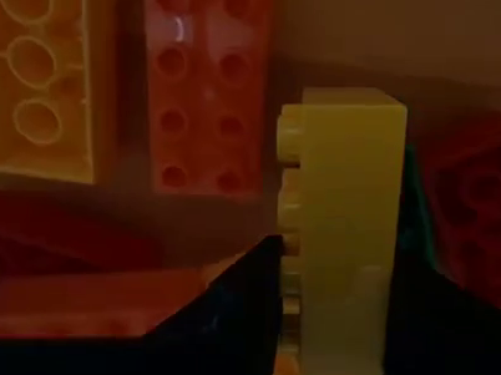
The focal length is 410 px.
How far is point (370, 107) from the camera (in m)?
0.08
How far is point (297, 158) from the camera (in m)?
0.09
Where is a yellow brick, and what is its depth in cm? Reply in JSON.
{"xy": [350, 146], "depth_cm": 7.9}
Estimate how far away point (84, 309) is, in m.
0.12
